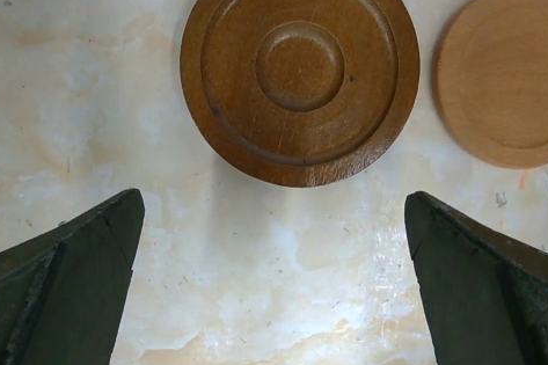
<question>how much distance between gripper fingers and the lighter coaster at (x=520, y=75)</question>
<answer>Close to 148 mm.</answer>
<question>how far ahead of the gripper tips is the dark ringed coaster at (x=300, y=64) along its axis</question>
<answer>82 mm more.</answer>
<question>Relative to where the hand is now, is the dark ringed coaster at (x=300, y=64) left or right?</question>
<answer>It's right for the dark ringed coaster at (x=300, y=64).</answer>
